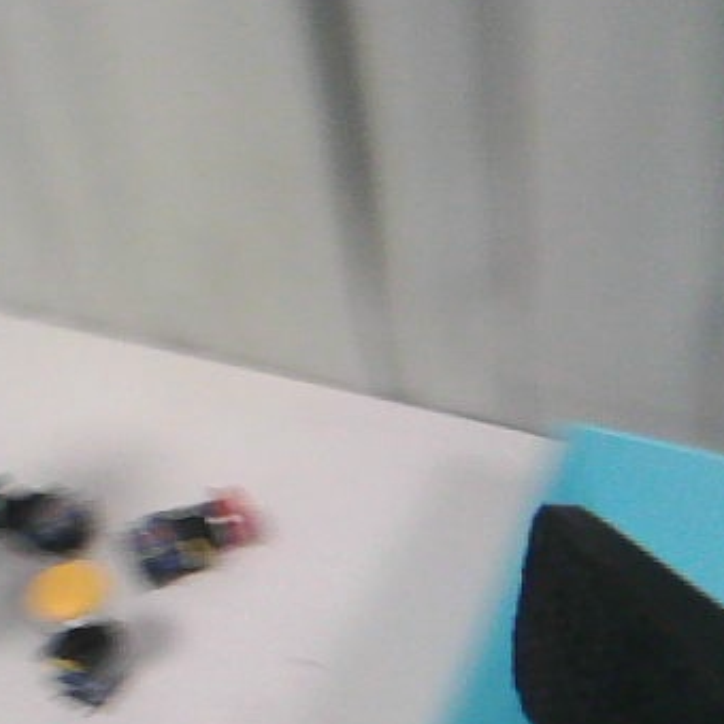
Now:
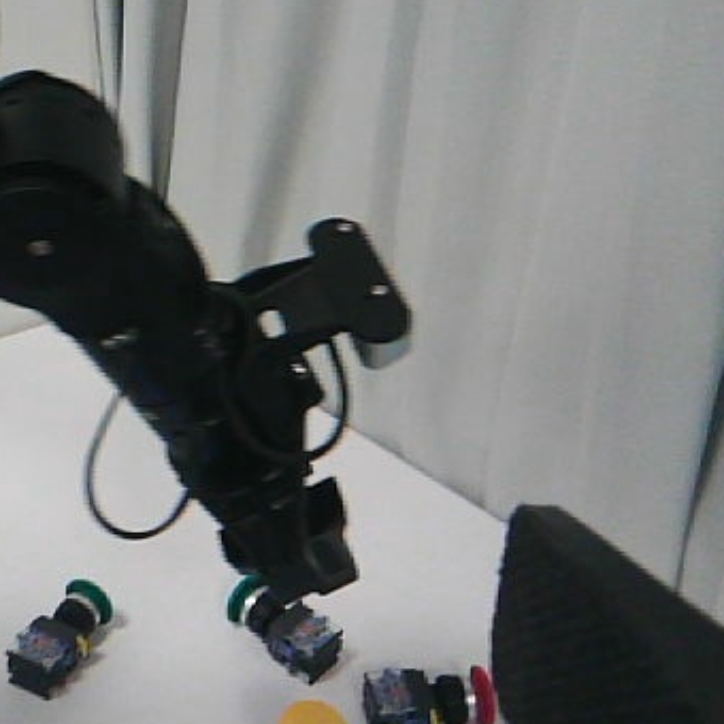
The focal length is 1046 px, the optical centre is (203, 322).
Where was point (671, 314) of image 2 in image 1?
[309, 92]
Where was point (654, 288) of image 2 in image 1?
[288, 72]
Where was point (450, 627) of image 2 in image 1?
[203, 462]
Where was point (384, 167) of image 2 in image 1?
[11, 32]
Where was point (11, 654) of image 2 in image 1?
out of view
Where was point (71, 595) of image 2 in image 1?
out of view
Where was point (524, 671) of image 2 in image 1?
on the gripper
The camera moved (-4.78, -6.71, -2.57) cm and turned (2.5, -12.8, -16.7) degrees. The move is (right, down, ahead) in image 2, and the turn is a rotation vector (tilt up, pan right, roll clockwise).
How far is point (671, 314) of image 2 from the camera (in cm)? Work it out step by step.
Match in image 1: (309, 92)
Lens distortion: small
With the camera's turn undone = (309, 92) rotated by (-2.5, 12.8, 16.7) degrees = (609, 204)
Shift in y = 204 − 314 = -110 px
Pixels from centre = 204 − 322 = -118 px
Depth = (focal length × move down − pixels from centre × move ahead) / shift = (1046 × (-6.71) − (-118) × (-2.57)) / (-110) = (-7018.66 − 303.26) / (-110) = -7321.92 / (-110) = 66.6 cm
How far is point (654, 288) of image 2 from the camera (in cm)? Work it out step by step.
Match in image 1: (288, 72)
Lens distortion: small
With the camera's turn undone = (288, 72) rotated by (-2.5, 12.8, 16.7) degrees = (593, 179)
Shift in y = 179 − 288 = -109 px
Pixels from centre = 179 − 322 = -143 px
Depth = (focal length × move down − pixels from centre × move ahead) / shift = (1046 × (-6.71) − (-143) × (-2.57)) / (-109) = (-7018.66 − 367.51) / (-109) = -7386.17 / (-109) = 67.8 cm
